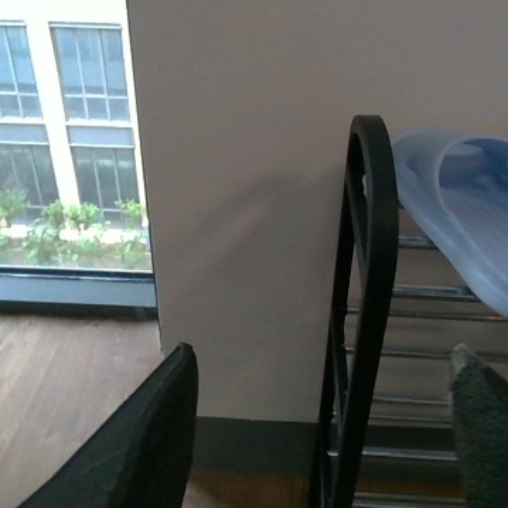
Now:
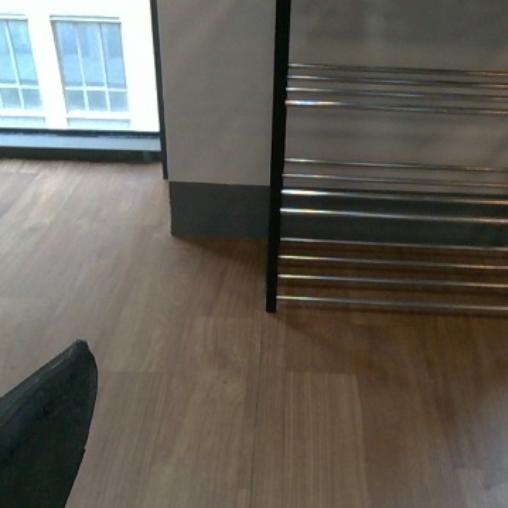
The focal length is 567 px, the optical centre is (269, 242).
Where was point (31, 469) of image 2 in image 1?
on the gripper
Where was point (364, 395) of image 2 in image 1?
hidden
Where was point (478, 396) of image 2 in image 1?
hidden
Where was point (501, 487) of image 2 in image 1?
hidden
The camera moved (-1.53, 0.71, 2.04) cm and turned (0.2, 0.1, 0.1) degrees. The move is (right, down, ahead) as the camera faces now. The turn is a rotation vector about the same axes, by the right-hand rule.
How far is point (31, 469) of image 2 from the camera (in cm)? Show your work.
In image 1: it moves with the camera, so can't triangulate
Depth by eye ≈ 7.8 cm
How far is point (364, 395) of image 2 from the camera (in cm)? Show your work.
In image 1: hidden, so can't triangulate
Depth by eye ≈ 78.4 cm
